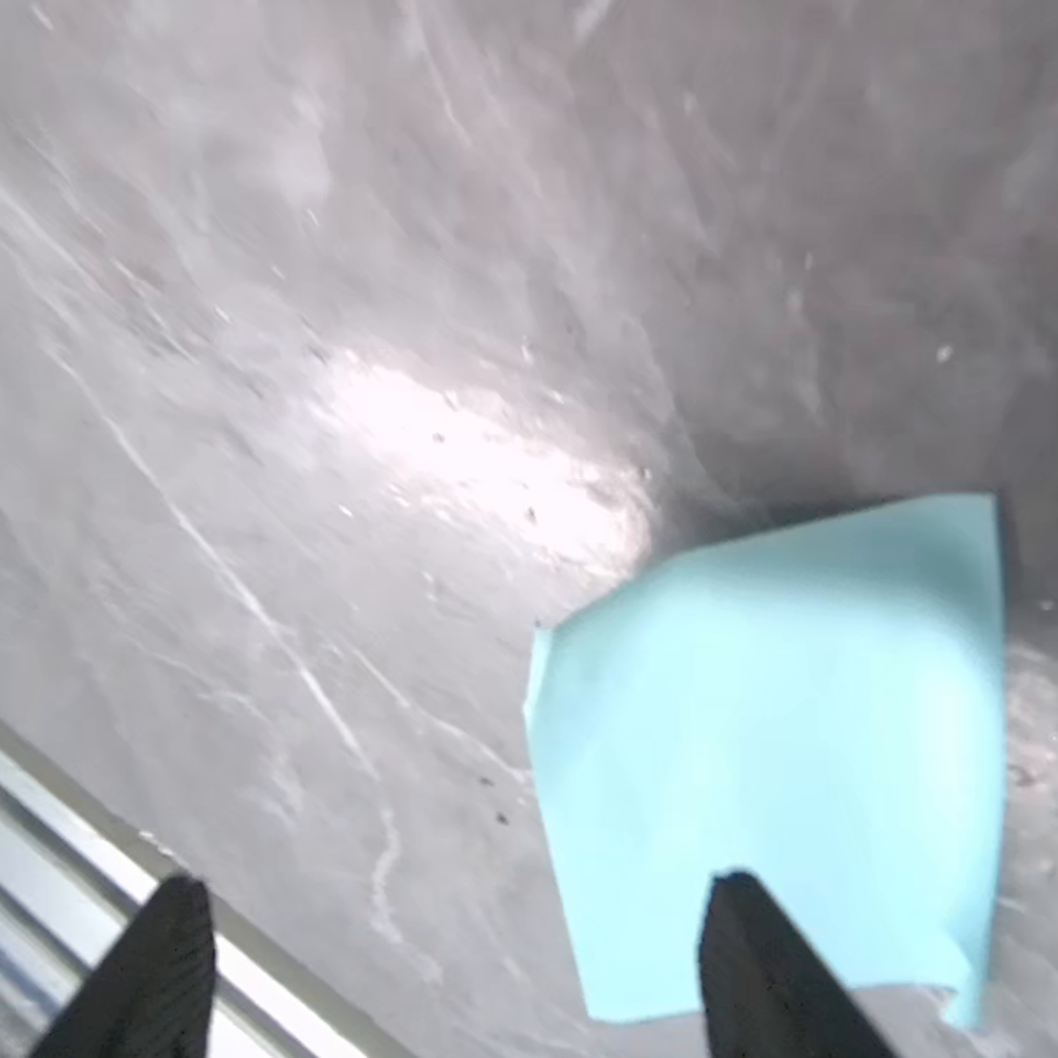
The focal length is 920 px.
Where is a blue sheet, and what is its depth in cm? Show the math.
Location: (767, 705)
Edge pixels: (533, 764), (1004, 759)
Size in pixels = √((1004 - 533)² + (764 - 759)²) = 471 px
True size ≈ 6.9 cm
Depth = focal length · true size / size in pixels = 920 · 6.9 / 471 = 13.5 cm
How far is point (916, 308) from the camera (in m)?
0.128
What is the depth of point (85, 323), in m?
0.199
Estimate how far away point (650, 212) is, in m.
0.141
